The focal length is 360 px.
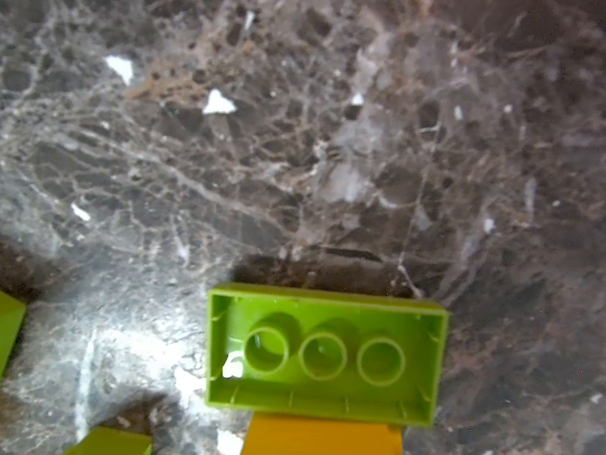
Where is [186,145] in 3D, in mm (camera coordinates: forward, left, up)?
(108, 33, 21)

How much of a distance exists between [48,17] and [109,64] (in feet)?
0.062

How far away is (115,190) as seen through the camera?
0.363 feet

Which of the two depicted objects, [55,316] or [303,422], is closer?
[303,422]

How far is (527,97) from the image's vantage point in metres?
0.100

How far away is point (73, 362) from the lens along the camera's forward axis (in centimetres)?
11.6

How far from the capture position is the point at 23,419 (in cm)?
11.9

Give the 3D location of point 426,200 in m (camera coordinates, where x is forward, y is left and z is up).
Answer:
(0.104, -0.036, 0.007)

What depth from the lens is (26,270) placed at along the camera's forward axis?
11.5 cm

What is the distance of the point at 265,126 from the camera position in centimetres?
10.6

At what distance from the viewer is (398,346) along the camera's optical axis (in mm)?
93

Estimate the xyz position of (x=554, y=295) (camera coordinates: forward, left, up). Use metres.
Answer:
(0.103, -0.075, -0.019)

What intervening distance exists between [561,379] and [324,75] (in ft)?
0.363

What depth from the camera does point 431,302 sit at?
0.105 metres

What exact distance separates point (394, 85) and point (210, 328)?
7.9cm

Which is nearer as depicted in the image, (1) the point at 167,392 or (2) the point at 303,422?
(2) the point at 303,422

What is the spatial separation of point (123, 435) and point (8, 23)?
0.116m

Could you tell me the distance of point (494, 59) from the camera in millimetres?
100

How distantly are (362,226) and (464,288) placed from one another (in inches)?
1.38
